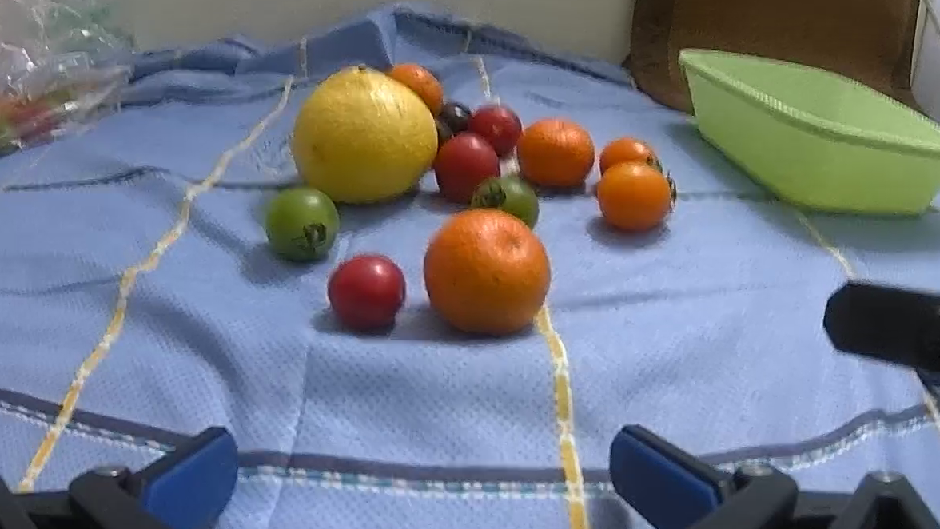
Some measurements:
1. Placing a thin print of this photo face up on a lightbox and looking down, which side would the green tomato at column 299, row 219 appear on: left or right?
left
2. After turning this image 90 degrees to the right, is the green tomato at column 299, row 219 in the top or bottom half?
top
